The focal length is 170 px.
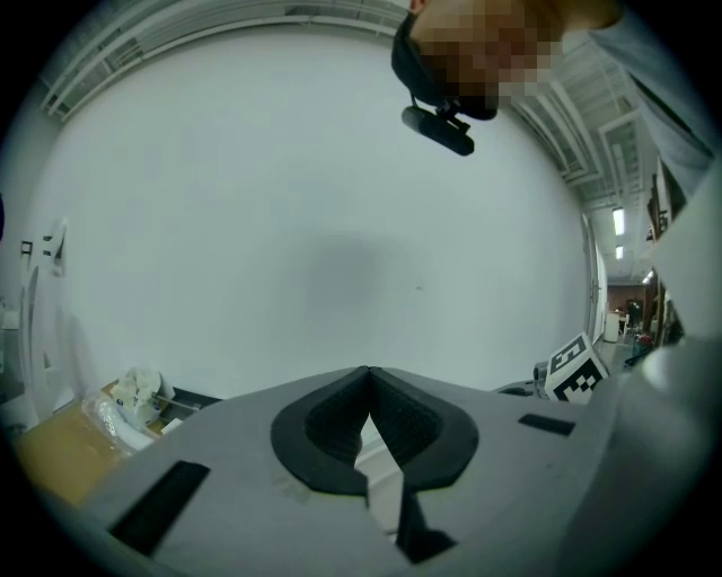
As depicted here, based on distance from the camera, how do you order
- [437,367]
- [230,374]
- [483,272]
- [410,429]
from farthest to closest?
[483,272] → [437,367] → [230,374] → [410,429]

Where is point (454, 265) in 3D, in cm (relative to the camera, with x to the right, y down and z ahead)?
(28.1, -6.3, 48.0)

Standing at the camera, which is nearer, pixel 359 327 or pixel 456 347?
pixel 359 327

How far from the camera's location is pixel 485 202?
53.4cm

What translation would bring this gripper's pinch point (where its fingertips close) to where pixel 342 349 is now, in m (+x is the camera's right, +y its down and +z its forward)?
(-0.054, 0.101, 0.286)

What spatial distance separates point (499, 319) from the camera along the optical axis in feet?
1.749

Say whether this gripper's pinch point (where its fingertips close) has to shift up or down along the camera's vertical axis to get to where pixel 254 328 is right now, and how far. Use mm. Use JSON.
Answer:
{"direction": "down", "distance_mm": 45}

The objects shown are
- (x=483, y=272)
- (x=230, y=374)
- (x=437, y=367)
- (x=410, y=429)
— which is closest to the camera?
(x=410, y=429)

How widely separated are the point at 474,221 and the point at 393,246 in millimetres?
343

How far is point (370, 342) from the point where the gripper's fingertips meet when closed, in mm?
315

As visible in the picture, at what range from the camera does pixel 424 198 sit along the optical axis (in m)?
0.461

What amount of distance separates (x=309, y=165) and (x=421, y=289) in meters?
0.447

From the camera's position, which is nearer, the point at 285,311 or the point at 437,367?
the point at 285,311

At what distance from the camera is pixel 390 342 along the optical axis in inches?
16.74

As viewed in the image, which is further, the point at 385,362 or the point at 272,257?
the point at 385,362

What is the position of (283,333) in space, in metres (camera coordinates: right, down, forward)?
(-0.179, 0.108, 0.366)

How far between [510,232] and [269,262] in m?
0.884

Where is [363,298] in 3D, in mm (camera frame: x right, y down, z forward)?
(5, 29, 411)

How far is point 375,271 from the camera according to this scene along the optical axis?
16.49 inches

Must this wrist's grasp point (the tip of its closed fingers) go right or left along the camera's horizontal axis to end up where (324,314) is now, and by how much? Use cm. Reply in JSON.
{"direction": "left", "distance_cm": 9.5}

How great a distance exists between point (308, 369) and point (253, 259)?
0.947 feet

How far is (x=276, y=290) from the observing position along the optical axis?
364mm

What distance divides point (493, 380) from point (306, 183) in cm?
93.6

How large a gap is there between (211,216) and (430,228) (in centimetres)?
58.6

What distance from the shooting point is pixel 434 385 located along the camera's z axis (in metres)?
0.076

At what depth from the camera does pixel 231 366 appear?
332 millimetres

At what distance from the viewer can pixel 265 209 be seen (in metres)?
0.356
